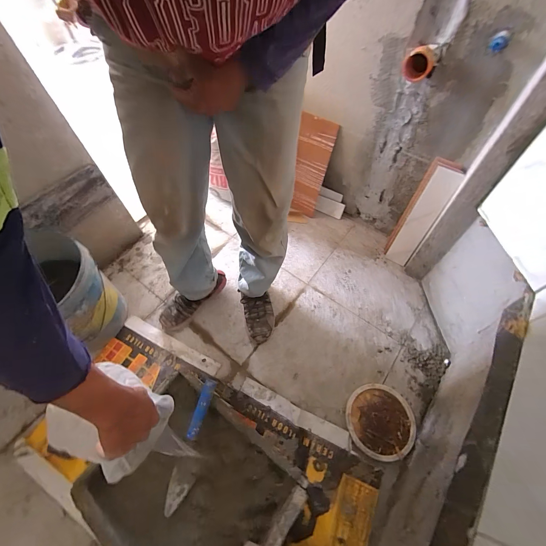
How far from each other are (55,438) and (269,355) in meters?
0.579

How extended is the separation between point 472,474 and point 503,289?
0.452 meters

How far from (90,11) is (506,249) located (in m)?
0.937

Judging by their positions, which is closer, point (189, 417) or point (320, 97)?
point (189, 417)

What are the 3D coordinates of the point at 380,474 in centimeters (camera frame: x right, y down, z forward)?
(28.8, 54.0, 70.8)

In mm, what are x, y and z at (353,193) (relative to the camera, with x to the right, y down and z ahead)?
(344, -337, 1128)

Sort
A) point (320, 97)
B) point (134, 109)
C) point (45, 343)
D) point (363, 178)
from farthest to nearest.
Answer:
point (363, 178) → point (320, 97) → point (134, 109) → point (45, 343)

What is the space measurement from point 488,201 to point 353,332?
0.550 m

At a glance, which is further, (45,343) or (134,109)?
(134,109)

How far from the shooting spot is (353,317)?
0.981 metres

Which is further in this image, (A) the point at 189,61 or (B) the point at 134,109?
(B) the point at 134,109

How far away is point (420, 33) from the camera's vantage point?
66.7 centimetres

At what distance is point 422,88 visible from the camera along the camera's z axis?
739mm

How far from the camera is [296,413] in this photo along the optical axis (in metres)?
0.797

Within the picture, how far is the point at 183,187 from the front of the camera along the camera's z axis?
1.865ft

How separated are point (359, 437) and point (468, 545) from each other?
1.329 ft

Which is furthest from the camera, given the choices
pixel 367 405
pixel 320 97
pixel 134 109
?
pixel 320 97

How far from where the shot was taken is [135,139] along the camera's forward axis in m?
0.489

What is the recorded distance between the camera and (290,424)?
30.99 inches

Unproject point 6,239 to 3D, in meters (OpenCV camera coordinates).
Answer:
(-0.247, -0.031, 0.245)

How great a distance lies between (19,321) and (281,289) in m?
0.832

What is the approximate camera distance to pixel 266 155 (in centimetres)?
52.4

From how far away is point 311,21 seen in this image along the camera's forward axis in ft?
1.154
